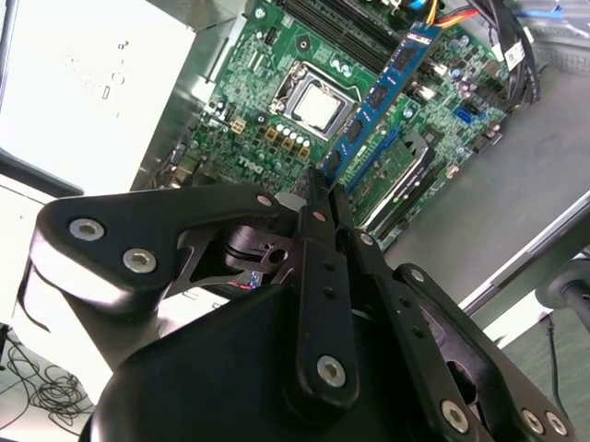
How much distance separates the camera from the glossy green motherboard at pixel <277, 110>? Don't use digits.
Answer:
Thirteen inches.
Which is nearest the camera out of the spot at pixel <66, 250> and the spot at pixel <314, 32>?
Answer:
The spot at pixel <66, 250>.
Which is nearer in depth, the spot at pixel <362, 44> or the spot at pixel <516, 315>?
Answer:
The spot at pixel <362, 44>.
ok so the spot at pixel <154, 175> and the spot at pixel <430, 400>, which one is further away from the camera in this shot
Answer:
The spot at pixel <154, 175>.
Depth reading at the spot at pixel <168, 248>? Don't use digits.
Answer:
Three inches.
